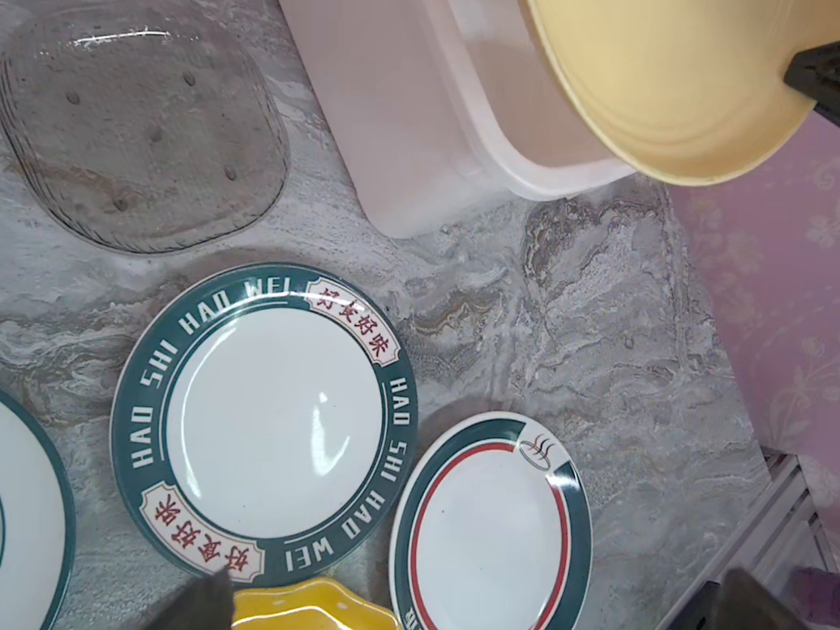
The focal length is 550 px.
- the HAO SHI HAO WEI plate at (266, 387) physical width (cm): 18
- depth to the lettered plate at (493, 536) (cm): 42
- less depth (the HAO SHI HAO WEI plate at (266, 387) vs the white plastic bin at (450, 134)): white plastic bin
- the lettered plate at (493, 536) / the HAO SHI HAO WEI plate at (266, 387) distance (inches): 8
